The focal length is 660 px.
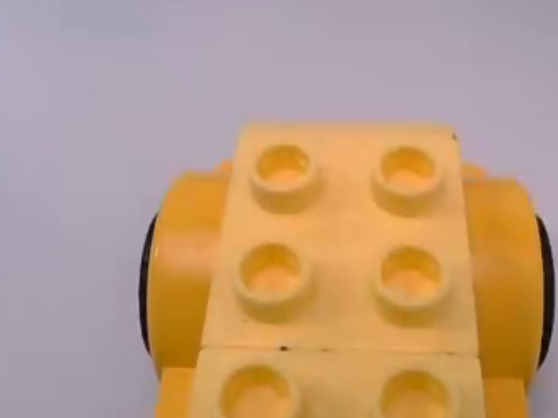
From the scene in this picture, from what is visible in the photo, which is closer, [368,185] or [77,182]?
[368,185]

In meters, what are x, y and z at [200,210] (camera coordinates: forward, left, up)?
(0.096, 0.011, 0.000)

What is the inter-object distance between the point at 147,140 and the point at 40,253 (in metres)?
0.04

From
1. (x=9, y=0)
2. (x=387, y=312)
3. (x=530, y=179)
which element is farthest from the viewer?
(x=9, y=0)

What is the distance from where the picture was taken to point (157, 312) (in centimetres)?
9.3

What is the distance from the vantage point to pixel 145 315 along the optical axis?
99 millimetres

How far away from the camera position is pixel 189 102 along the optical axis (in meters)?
0.16

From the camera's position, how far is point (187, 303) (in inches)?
3.58

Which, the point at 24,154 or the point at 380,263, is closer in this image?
the point at 380,263

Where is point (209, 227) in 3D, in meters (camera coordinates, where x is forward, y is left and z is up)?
(0.094, 0.010, -0.003)

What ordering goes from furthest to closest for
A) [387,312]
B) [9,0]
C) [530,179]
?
[9,0]
[530,179]
[387,312]

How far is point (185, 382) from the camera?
0.09 metres

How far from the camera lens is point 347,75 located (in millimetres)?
161

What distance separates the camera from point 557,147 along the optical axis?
14.1 centimetres

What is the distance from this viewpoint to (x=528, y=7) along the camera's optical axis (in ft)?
0.56

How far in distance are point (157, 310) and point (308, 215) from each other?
0.03 metres

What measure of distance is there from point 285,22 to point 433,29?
0.04 metres

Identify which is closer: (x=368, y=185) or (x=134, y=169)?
(x=368, y=185)

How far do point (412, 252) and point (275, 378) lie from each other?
0.02m

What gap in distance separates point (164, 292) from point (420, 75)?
9.5 centimetres

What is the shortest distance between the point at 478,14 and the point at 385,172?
0.10m

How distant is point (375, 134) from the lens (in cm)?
9.1

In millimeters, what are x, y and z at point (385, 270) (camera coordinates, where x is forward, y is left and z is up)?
(78, -13, -7)
